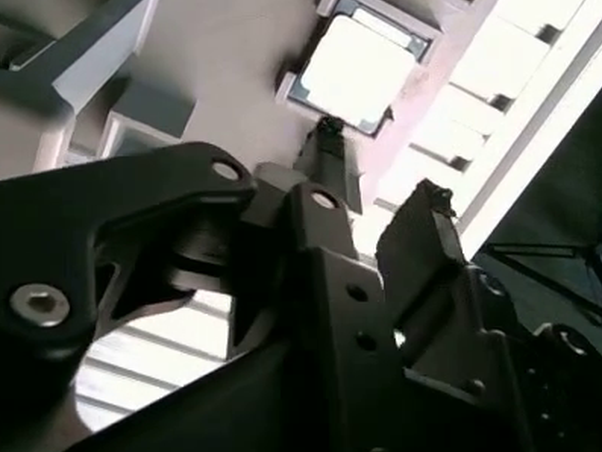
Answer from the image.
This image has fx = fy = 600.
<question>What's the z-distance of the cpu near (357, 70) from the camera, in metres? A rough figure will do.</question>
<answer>0.28 metres.</answer>
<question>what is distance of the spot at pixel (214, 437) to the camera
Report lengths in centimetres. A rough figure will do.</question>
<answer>7 centimetres.</answer>
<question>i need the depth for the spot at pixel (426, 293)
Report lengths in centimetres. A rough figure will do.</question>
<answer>13 centimetres.</answer>
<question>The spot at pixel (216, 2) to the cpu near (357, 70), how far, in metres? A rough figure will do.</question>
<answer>0.07 metres.</answer>
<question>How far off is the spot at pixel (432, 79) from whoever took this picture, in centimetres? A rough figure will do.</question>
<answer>29 centimetres.</answer>
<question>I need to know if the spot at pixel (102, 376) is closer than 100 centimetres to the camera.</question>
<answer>Yes.</answer>
